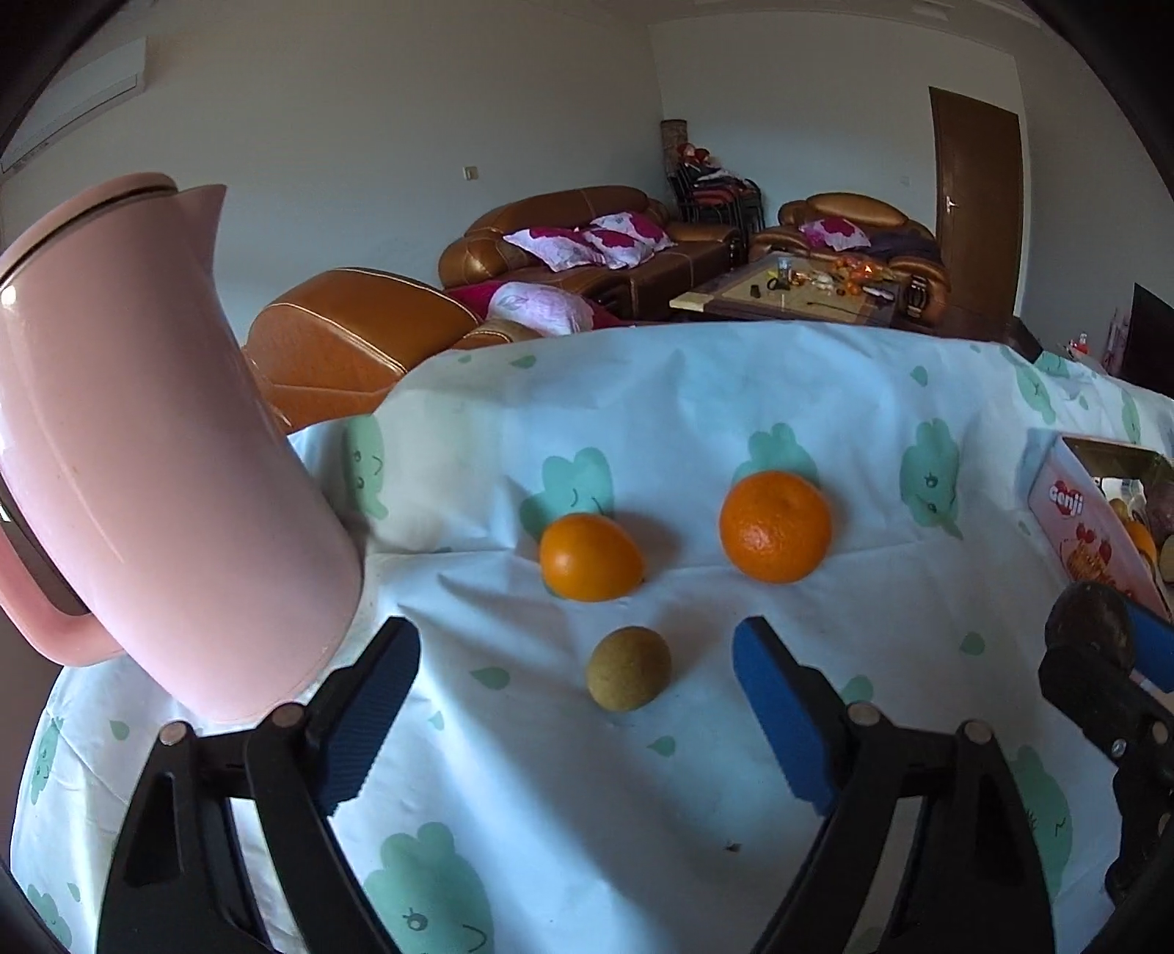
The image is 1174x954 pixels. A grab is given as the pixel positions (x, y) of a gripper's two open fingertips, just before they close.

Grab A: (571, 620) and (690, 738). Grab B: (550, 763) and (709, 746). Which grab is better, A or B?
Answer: A

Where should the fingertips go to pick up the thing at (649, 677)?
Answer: [[557, 660], [699, 693]]

